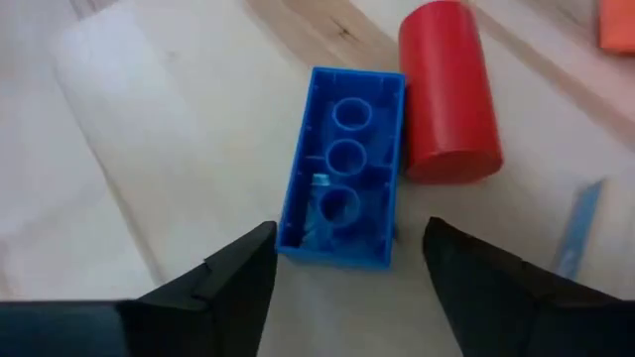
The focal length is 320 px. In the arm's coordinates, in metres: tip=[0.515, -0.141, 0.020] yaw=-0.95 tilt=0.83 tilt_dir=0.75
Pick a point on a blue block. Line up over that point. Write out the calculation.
Blue block: pixel (345, 170)
Where the gripper would land: (350, 237)
Offset right in the picture: about 0.000 m
Offset up in the picture: about 0.016 m
Picture right, in the arm's axes = (cos(yaw), sin(yaw)) = (cos(-0.95), sin(-0.95)) = (0.582, -0.813)
Picture up, in the arm's axes = (-sin(yaw), cos(yaw)) = (0.813, 0.582)
Move = offset right * picture right + offset up * picture up = 0.000 * (0.582, -0.813) + 0.016 * (0.813, 0.582) = (0.013, 0.009) m
Target = tip + move = (0.515, -0.141) + (0.013, 0.009) = (0.528, -0.132) m
Length of the move = sqrt(0.013^2 + 0.009^2) = 0.016 m
Lined up to begin with (within 0.02 m)? 0.016 < 0.02, so yes
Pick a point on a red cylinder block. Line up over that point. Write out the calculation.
Red cylinder block: pixel (448, 91)
Where the gripper would land: (350, 237)
Offset right in the picture: about 0.034 m
Offset up in the picture: about 0.037 m
Picture right, in the arm's axes = (cos(yaw), sin(yaw)) = (cos(-0.95), sin(-0.95)) = (0.582, -0.813)
Picture up, in the arm's axes = (-sin(yaw), cos(yaw)) = (0.813, 0.582)
Move = offset right * picture right + offset up * picture up = 0.034 * (0.582, -0.813) + 0.037 * (0.813, 0.582) = (0.050, -0.006) m
Target = tip + move = (0.515, -0.141) + (0.050, -0.006) = (0.565, -0.147) m
Length of the move = sqrt(0.050^2 + (-0.006)^2) = 0.050 m
Lined up to begin with (within 0.02 m)? 0.050 >= 0.02, so no
